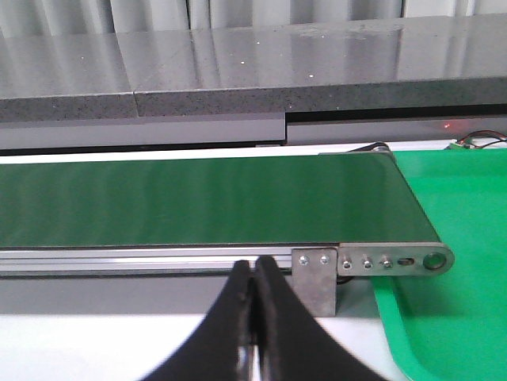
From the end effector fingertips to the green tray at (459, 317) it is 10.1 in.
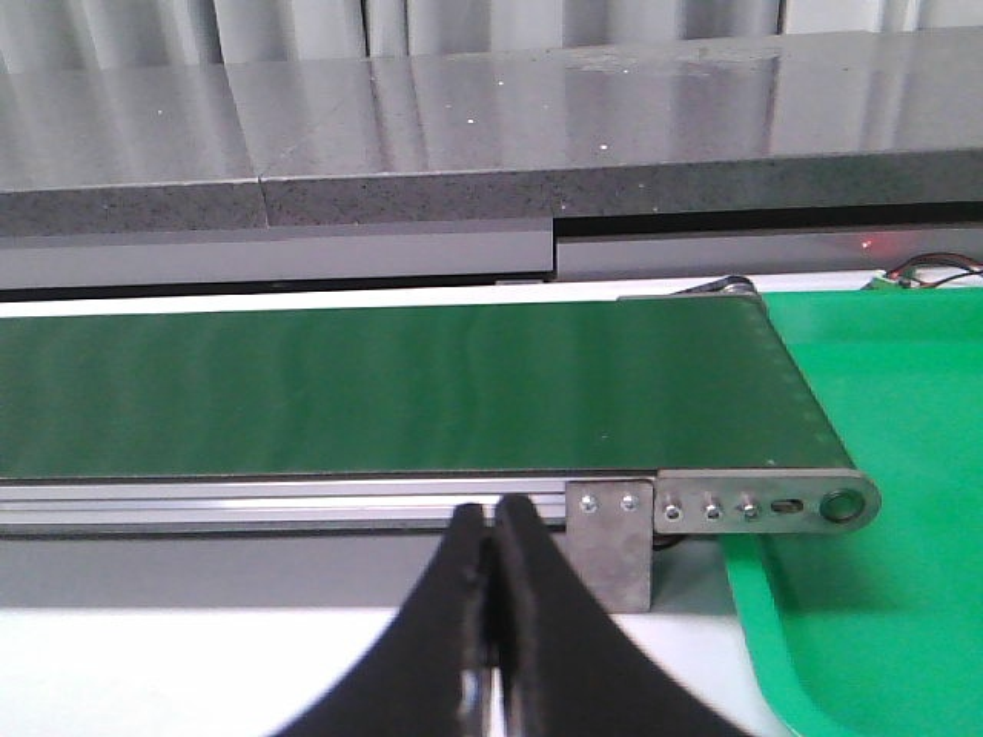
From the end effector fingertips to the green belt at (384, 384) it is 9.6 in.
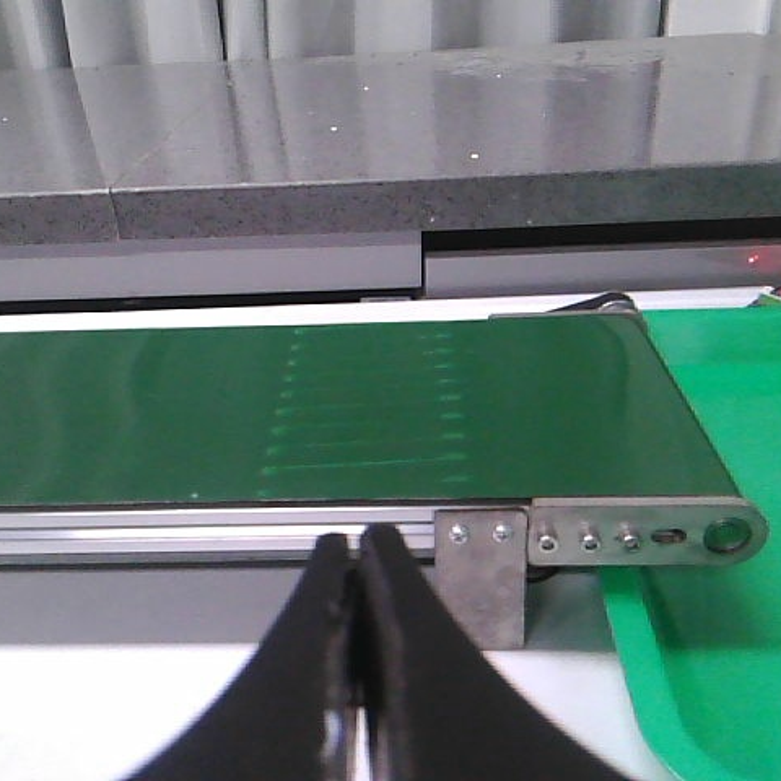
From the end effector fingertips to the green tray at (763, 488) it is 13.3 in.
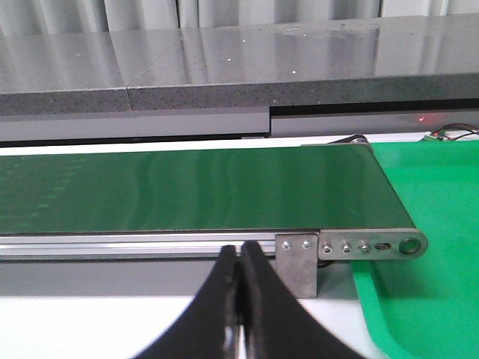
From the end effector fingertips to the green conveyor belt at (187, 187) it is 9.6 in.
